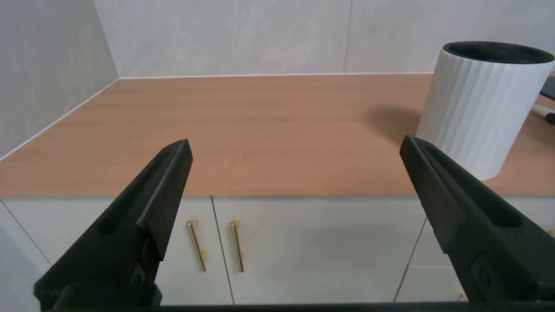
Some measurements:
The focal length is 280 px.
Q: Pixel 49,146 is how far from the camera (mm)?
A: About 590mm.
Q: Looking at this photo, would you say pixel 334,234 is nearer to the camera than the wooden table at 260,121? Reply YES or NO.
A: YES.
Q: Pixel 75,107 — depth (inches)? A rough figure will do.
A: About 30in.
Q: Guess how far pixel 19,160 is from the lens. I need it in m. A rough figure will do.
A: About 0.55m.
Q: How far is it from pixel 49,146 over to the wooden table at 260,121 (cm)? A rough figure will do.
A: About 45cm.
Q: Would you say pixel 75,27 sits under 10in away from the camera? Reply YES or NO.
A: NO.
